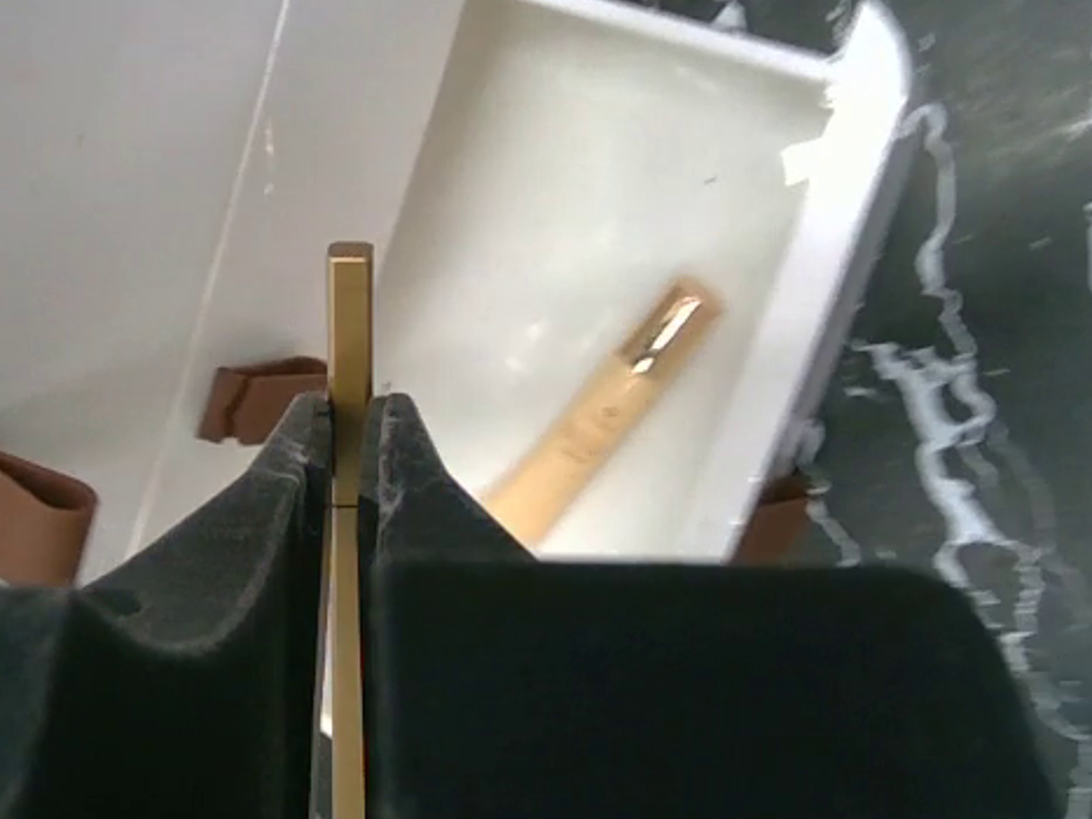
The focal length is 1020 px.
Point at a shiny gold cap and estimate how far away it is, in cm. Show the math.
Position in the image: (660, 345)
Endpoints: (636, 373), (706, 288)
Span in the image = √((706 − 636)² + (373 − 288)²) = 110 px
Real span ≈ 3.5 cm
Depth = focal length × real span ÷ span in the image = 1020 × 3.5 ÷ 110 = 32.5 cm
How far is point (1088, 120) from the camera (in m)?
0.27
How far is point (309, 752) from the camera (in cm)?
9.3
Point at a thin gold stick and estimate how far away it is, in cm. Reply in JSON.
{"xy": [342, 394], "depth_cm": 14.4}
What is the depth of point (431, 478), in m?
0.11
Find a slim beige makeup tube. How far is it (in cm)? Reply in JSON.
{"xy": [543, 485], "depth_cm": 34.9}
